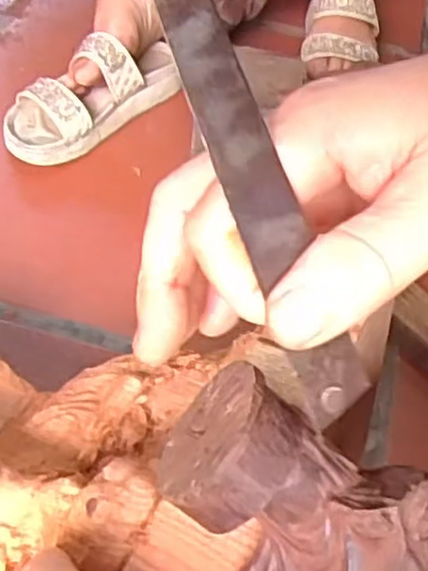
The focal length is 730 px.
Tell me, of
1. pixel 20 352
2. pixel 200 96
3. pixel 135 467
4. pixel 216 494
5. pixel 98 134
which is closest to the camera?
pixel 200 96

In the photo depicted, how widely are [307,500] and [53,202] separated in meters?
0.50

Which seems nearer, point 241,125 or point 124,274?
point 241,125

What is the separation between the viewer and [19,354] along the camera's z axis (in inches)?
23.17

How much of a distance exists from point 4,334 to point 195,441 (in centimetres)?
39.7

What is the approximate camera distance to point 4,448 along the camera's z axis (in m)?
0.37

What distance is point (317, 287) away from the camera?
18.3cm

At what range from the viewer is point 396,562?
216mm

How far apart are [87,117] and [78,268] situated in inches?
6.60

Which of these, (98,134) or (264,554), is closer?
(264,554)

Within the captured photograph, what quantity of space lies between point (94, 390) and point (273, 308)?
0.22 metres

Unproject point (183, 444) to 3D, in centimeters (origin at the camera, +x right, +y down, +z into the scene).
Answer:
(-1.0, 5.0, 23.6)

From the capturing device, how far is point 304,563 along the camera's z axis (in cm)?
23.1

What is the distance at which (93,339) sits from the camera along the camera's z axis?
58.5 cm

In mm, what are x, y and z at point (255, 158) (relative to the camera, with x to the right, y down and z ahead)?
(11, -33, 186)

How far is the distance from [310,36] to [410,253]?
0.67 m

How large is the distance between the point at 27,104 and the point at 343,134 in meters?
0.58

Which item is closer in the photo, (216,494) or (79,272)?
(216,494)

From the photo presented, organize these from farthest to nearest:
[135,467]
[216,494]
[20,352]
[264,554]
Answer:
[20,352], [135,467], [264,554], [216,494]

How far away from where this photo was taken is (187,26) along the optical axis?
175mm

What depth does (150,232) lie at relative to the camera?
0.22 meters

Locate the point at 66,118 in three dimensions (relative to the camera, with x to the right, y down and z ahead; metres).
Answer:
(-0.142, -0.161, 0.687)

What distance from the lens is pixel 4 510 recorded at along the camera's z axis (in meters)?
0.30
